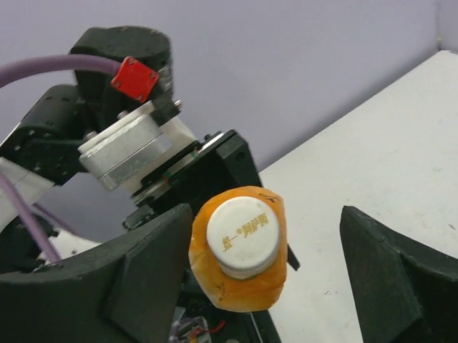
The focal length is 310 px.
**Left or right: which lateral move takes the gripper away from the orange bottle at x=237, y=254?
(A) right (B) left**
A

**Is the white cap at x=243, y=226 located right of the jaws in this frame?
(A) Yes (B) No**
B

